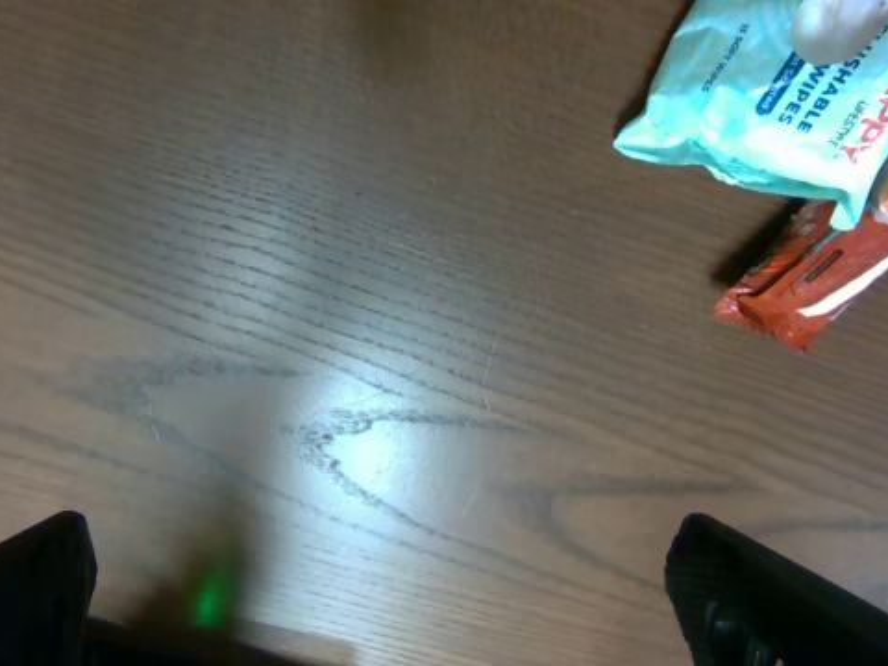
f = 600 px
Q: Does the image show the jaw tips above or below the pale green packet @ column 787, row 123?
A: The jaw tips appear below the pale green packet @ column 787, row 123 in the image.
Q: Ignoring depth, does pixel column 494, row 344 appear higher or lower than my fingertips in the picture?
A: In the picture, pixel column 494, row 344 appears higher than the fingertips.
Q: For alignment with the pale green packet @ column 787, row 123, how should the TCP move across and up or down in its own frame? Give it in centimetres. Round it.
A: Move the gripper 13 centimetres right and 5 centimetres up.
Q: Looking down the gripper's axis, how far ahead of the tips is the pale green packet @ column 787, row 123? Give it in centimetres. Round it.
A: About 12 centimetres along the axis.
